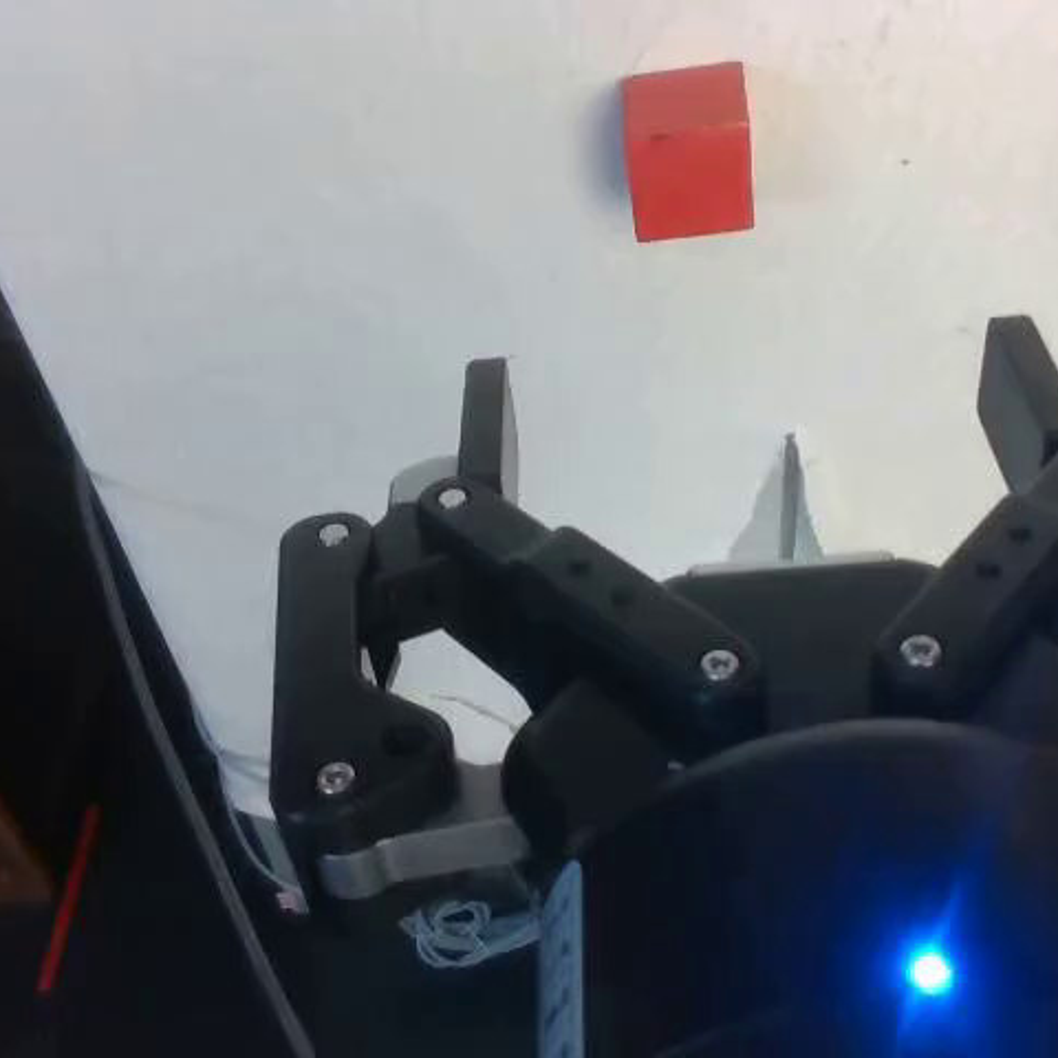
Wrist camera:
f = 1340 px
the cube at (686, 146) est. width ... 2.0 inches
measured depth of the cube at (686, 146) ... 20.6 inches
